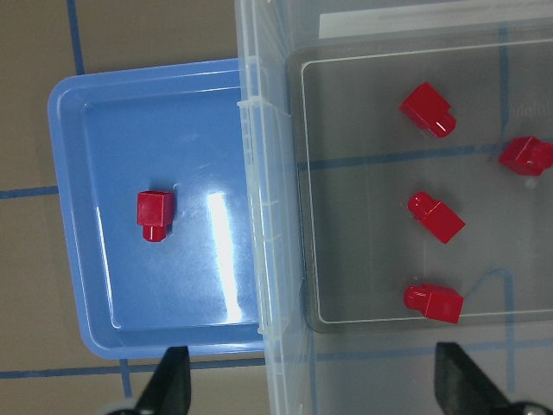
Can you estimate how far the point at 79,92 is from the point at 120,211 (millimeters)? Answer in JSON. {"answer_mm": 145}
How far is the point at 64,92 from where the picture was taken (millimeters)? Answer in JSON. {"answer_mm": 453}
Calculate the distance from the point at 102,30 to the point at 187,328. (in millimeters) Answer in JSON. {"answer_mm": 374}
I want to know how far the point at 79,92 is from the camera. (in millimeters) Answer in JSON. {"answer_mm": 459}
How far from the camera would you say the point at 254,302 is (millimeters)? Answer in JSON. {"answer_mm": 495}
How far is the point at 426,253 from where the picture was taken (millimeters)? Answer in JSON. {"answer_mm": 468}
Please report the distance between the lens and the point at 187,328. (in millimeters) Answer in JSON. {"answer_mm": 504}
